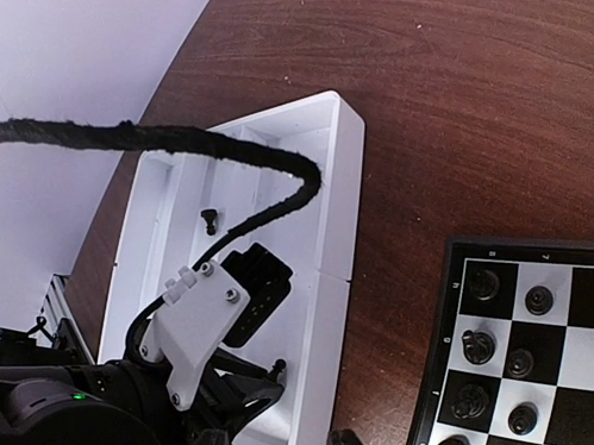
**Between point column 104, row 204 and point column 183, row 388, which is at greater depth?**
point column 104, row 204

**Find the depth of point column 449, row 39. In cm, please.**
28.9

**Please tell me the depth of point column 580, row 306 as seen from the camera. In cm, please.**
17.3

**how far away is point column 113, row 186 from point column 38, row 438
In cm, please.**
53.6

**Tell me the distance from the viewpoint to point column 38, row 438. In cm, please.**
8.3

